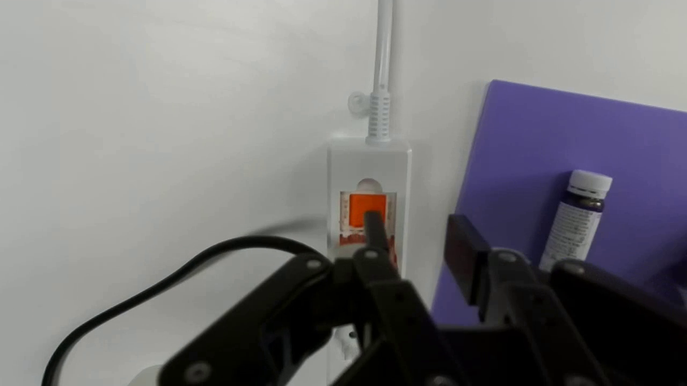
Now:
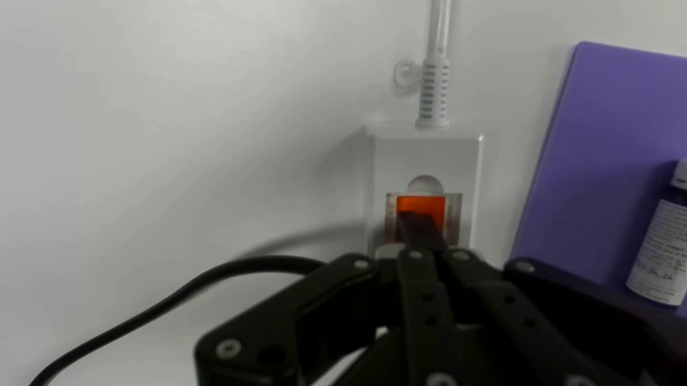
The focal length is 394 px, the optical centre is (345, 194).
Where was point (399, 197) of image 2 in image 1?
[351, 195]
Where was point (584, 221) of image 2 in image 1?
[503, 218]
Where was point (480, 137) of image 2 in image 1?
[408, 150]
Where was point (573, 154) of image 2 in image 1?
[492, 165]
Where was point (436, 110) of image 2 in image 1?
[379, 130]
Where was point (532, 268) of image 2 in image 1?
on the gripper
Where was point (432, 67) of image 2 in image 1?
[376, 99]
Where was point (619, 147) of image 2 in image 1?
[527, 160]
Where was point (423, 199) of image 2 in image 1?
[369, 196]
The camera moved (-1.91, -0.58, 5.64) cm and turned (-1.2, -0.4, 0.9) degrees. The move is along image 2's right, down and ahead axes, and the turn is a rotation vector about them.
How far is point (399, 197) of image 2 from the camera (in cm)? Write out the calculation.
Match in image 1: (351, 195)
Lens distortion: small
With the camera's turn undone = (351, 195) rotated by (1.2, 0.4, -0.9) degrees = (354, 187)
Parallax in x = 354 - 399 = -45 px
Pixels from centre = 354 - 345 = 9 px
Depth = (focal length · move right - pixels from centre · move ahead) / parallax = (394 · (-1.91) - 9 · 5.64) / (-45) = (-752.54 - 50.76) / (-45) = -803.3 / (-45) = 17.9 cm
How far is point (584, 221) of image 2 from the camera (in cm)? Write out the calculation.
Match in image 1: (503, 218)
Lens distortion: small
With the camera's turn undone = (503, 218) rotated by (1.2, 0.4, -0.9) degrees = (506, 207)
Parallax in x = 506 - 584 = -78 px
Pixels from centre = 506 - 345 = 161 px
Depth = (focal length · move right - pixels from centre · move ahead) / parallax = (394 · (-1.91) - 161 · 5.64) / (-78) = (-752.54 - 908.04) / (-78) = -1660.58 / (-78) = 21.3 cm
